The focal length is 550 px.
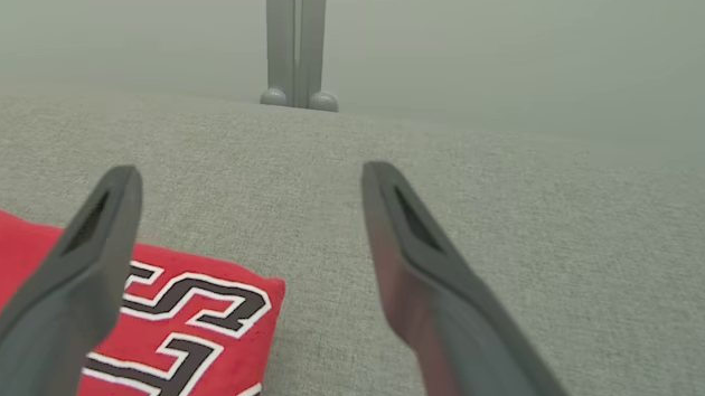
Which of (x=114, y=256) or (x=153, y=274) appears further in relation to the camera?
(x=153, y=274)

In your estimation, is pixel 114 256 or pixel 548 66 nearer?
pixel 114 256

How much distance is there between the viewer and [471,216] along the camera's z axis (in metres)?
0.349

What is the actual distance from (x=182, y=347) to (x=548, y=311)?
17.7cm

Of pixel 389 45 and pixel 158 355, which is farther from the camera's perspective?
pixel 389 45

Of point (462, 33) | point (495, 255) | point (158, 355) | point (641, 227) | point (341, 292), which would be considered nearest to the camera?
point (158, 355)

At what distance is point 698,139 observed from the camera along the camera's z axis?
0.752 meters

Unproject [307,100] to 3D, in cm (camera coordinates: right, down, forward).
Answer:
(-6.4, -13.9, 78.1)

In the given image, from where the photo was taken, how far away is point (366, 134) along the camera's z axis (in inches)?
16.91

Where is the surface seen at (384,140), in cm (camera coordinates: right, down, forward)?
(2.2, -4.3, 42.2)

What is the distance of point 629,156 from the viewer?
44.0 centimetres

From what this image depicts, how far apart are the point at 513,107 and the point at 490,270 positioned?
486 millimetres

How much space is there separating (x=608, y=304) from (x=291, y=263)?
154 mm

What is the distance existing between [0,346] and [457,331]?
0.195 ft

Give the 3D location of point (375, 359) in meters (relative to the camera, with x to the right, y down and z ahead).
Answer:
(0.008, 0.070, 0.258)

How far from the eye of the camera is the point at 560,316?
11.50 inches

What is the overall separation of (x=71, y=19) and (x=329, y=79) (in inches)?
15.70

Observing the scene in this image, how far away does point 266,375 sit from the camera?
9.63 inches

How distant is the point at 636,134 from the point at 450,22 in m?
0.267

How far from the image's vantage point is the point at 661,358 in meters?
0.281

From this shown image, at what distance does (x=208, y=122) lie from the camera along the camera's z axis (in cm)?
42.1

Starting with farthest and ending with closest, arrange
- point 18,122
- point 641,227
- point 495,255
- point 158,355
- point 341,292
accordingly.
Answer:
point 18,122 > point 641,227 > point 495,255 > point 341,292 > point 158,355

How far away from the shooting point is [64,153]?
36.3 cm
